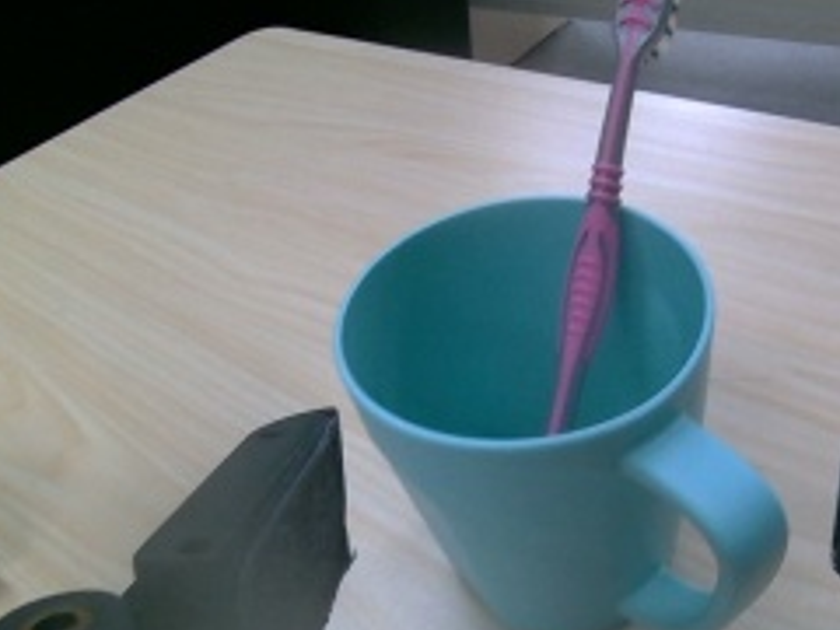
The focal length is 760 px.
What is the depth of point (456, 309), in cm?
21.4
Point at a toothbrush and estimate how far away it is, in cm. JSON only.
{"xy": [600, 250], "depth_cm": 19.3}
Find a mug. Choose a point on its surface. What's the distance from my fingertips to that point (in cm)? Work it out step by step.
Where the fingertips would meet: pixel (583, 453), depth ≈ 11.2 cm
Mug: pixel (554, 509), depth ≈ 16.2 cm
Ahead = object depth − fingertip depth = 16.2 − 11.2 = 5.0 cm
Right of the fingertips ≈ -0.2 cm
Down from the fingertips ≈ 1.5 cm
Distance = √(ahead² + right² + down²) = √(5.0² + (-0.2)² + 1.5²) = 5.2 cm
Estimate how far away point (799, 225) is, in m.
0.34
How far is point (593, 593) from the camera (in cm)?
19.8
